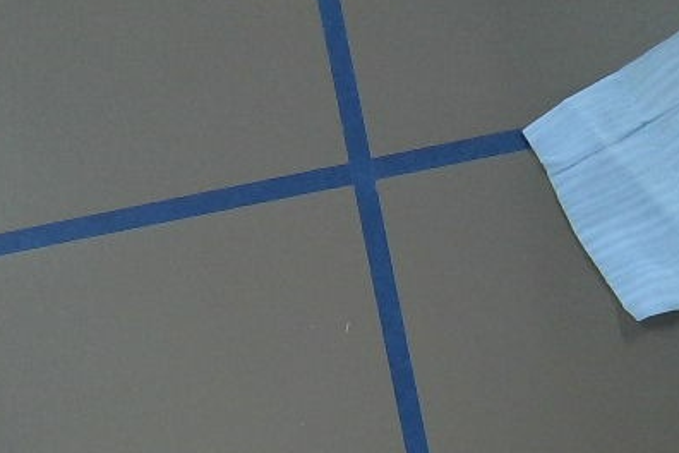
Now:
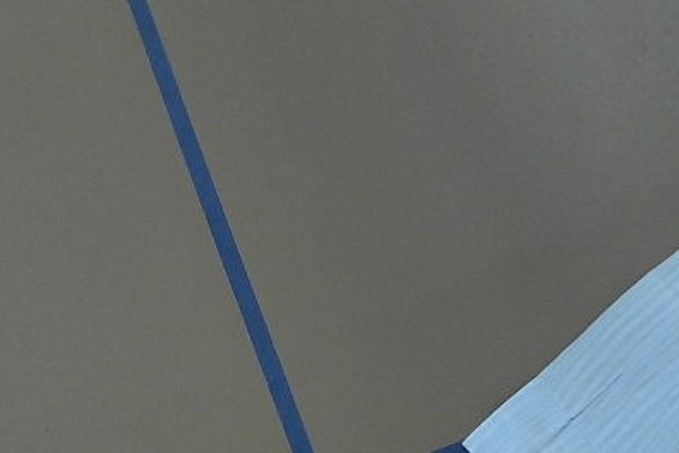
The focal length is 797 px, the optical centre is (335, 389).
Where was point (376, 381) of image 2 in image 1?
[443, 48]
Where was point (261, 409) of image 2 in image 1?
[313, 57]
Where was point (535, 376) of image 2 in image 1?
[616, 72]
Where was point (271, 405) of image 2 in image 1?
[325, 55]
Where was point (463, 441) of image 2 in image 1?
[524, 129]
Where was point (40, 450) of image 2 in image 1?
[68, 62]
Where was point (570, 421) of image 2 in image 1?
[642, 124]
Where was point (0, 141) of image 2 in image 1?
out of view
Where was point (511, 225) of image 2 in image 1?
out of view
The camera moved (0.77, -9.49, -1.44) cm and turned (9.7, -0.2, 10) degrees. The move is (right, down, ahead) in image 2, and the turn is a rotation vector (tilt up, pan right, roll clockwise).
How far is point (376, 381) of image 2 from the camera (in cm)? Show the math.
Match in image 1: (443, 48)
Lens distortion: small
With the camera's turn undone = (443, 48) rotated by (-9.7, 0.2, -10) degrees = (394, 185)
Disparity in y = 185 - 381 = -196 px
Pixels from centre = 185 - 389 = -204 px
Depth = (focal length × move down - pixels from centre × move ahead) / disparity = (797 × (-9.49) - (-204) × (-1.44)) / (-196) = (-7563.53 - 293.76) / (-196) = -7857.29 / (-196) = 40.1 cm
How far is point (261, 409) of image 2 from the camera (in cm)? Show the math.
Match in image 1: (313, 57)
Lens distortion: small
With the camera's turn undone = (313, 57) rotated by (-9.7, 0.2, -10) degrees = (274, 214)
Disparity in y = 214 - 409 = -195 px
Pixels from centre = 214 - 389 = -175 px
Depth = (focal length × move down - pixels from centre × move ahead) / disparity = (797 × (-9.49) - (-175) × (-1.44)) / (-195) = (-7563.53 - 252) / (-195) = -7815.53 / (-195) = 40.1 cm
